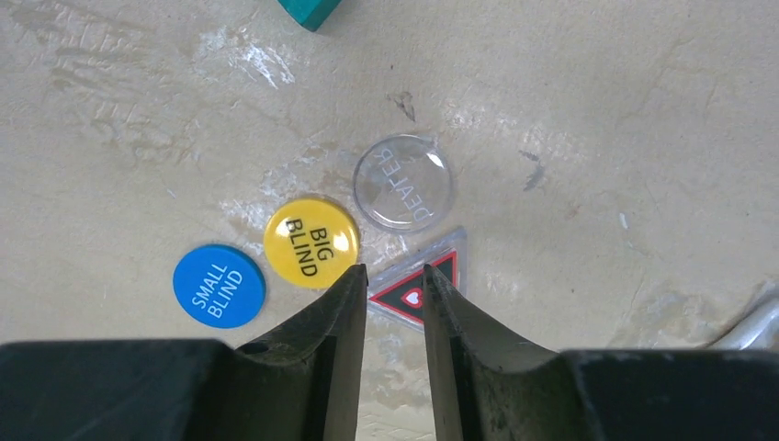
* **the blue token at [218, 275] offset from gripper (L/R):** 9.4 cm to the left
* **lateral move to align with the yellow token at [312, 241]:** 4.1 cm to the left
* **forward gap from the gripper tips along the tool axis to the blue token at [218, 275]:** 4.5 cm
